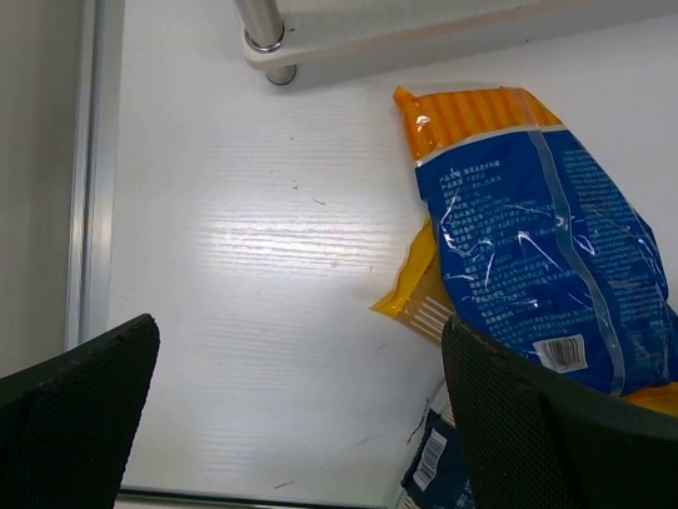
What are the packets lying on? They are lying on a smooth, whitish surface with a faint grain.
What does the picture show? Two dark gripper fingers reach over a pale surface where several colourful plastic packets lie in a pile on the right.
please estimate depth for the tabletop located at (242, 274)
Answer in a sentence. It's about 40.8 cm away.
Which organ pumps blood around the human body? The heart
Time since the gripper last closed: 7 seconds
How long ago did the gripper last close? The gripper last closed 7 seconds ago.
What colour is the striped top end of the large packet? Orange
